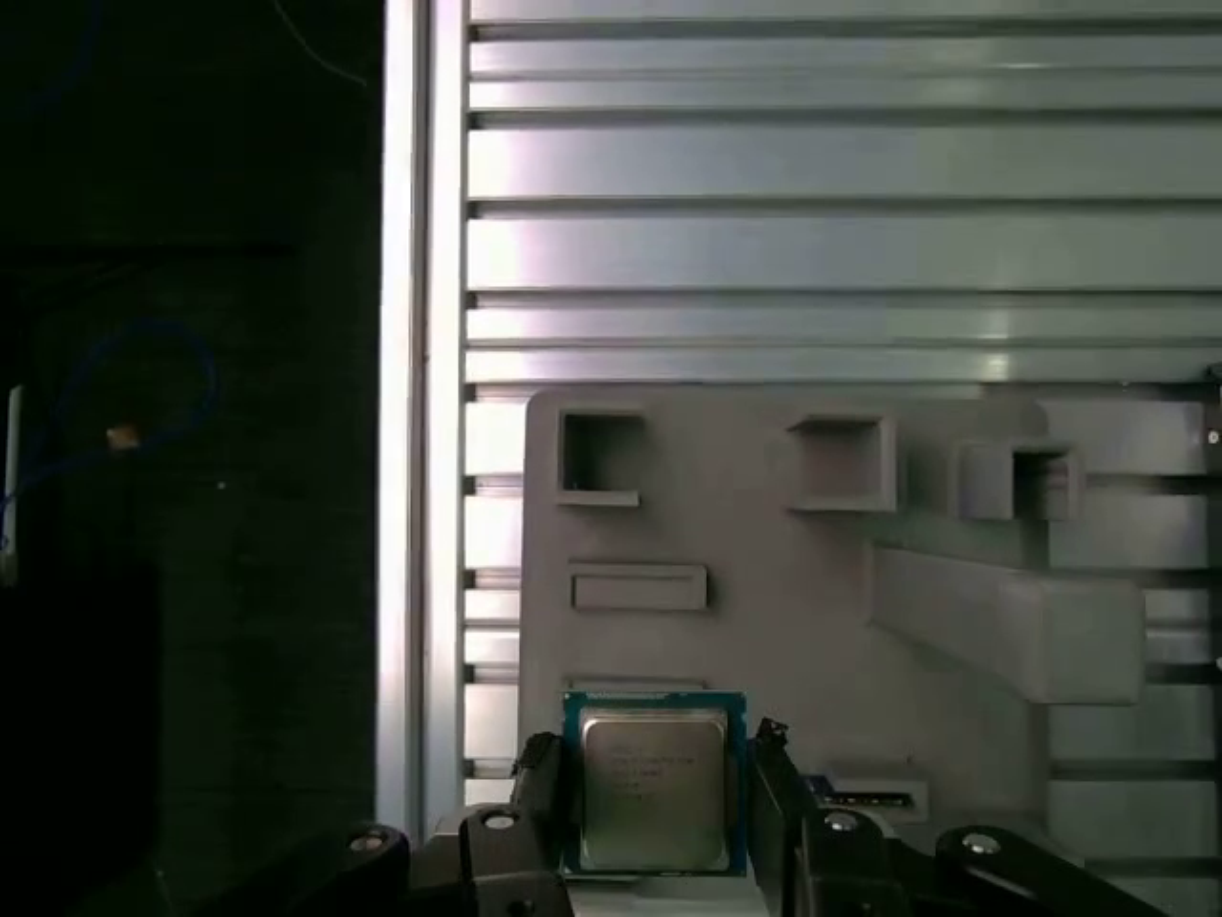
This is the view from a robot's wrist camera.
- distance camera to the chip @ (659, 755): 0.153 metres
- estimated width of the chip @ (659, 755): 0.033 metres
